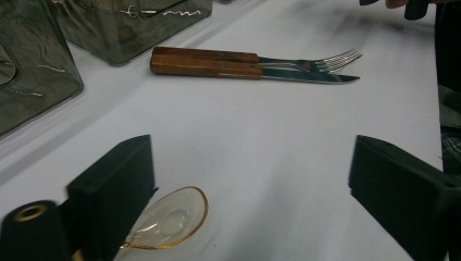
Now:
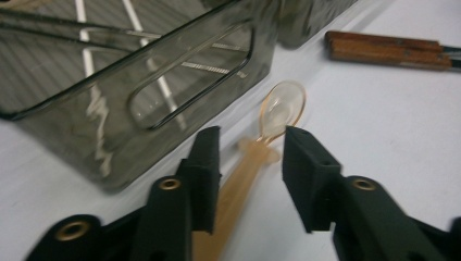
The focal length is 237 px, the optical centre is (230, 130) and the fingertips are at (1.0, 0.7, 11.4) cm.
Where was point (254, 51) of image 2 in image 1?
[24, 66]
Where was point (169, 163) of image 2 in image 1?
out of view
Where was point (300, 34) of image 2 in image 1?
[121, 50]
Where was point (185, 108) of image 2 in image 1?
out of view
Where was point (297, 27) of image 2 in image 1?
[114, 44]
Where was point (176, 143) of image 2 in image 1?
out of view
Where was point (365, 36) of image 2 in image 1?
[190, 50]
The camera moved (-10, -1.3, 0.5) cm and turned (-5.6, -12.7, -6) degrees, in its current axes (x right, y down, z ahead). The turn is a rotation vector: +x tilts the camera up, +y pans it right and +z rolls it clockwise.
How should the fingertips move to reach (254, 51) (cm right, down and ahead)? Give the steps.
Same point in image 1: (24, 66)
Lens distortion: small
With the camera's turn undone = (24, 66) rotated by (5.6, 12.7, 6) degrees = (105, 35)
Shift in x = 105 − 254 = -149 px
Pixels from centre = 105 − 230 = -125 px
Depth = (focal length × move right − pixels from centre × move ahead) ÷ shift = (237 × (-10) − (-125) × 0.5) ÷ (-149) = (-2370 − (-62.5)) ÷ (-149) = -2307.5 ÷ (-149) = 15.5 cm
Right of the camera = (x − centre x) × depth ÷ focal length = (254 − 230) × 15.5 ÷ 237 = 1.6 cm
Down from the camera = (y − centre y) × depth ÷ focal length = (51 − 130) × 15.5 ÷ 237 = -5.2 cm
Offset = (right, down, depth) − fingertips = (1.6, -5.2, 15.5) − (1.0, 0.7, 11.4) = (0.6, -5.9, 4.1) cm
Between the fingers? no
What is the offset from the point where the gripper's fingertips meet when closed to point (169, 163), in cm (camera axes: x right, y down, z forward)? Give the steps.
Same point in image 1: out of view, so can't triangulate
Estimated depth ≈ 15.0 cm
Right of the camera = (x − centre x) × depth ÷ focal length = (169 − 230) × 15.0 ÷ 237 = -3.9 cm
Down from the camera = (y − centre y) × depth ÷ focal length = (163 − 130) × 15.0 ÷ 237 = 2.1 cm
Offset = (right, down, depth) − fingertips = (-3.9, 2.1, 15.0) − (1.0, 0.7, 11.4) = (-4.9, 1.4, 3.6) cm
Between the fingers? no
